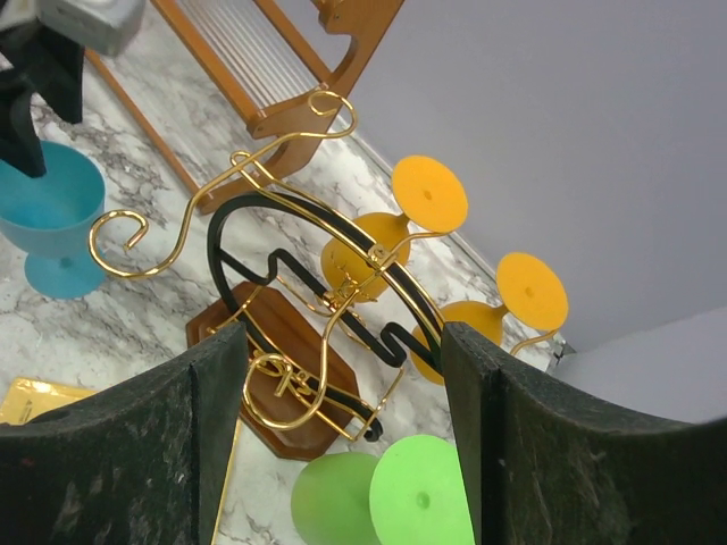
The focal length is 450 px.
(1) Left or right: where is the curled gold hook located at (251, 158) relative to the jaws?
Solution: Left.
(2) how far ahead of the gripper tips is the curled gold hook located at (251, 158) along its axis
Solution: 197 millimeters.
